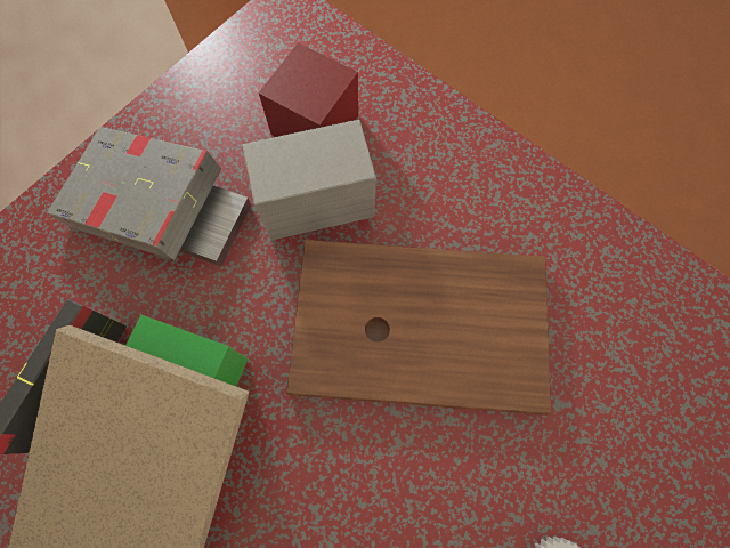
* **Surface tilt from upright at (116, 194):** 78°
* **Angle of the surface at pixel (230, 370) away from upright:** 0°
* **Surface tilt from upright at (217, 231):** 90°
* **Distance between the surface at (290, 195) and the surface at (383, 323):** 3.7 in
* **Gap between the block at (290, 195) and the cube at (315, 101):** 0.3 in
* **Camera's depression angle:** 72°
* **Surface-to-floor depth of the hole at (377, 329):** 0.4 in
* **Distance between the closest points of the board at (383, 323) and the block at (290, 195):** 0.4 in
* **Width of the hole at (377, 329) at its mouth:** 0.6 in
